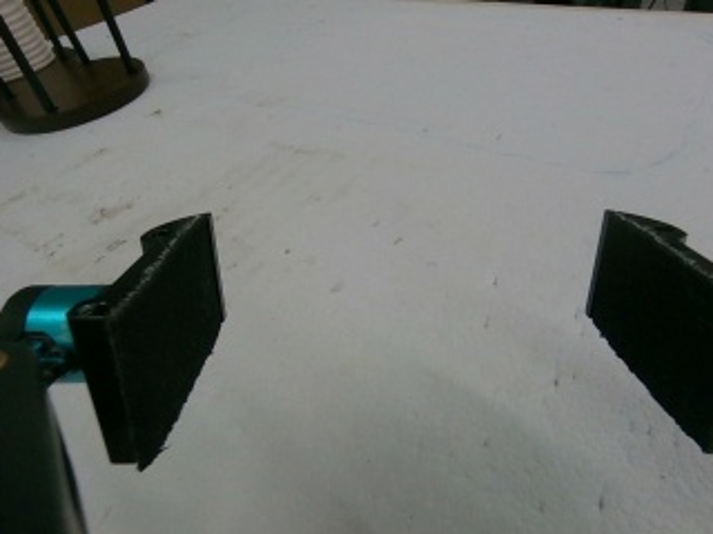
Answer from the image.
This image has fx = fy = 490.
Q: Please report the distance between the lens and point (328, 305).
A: It's 171mm away.
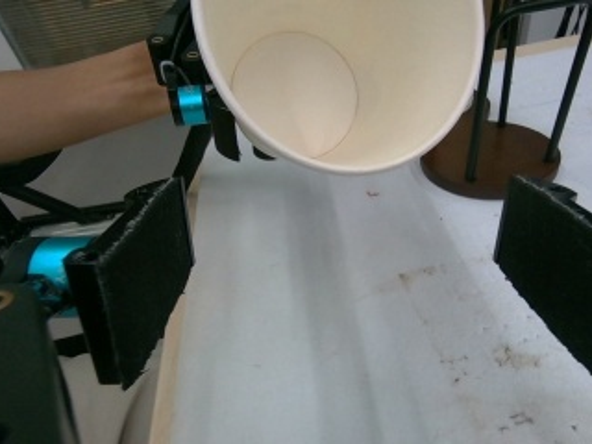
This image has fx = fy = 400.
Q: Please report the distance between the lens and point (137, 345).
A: It's 75mm away.
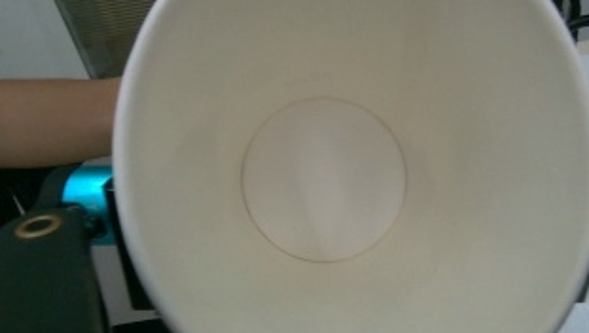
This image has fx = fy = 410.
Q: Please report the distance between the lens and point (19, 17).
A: It's 1877mm away.
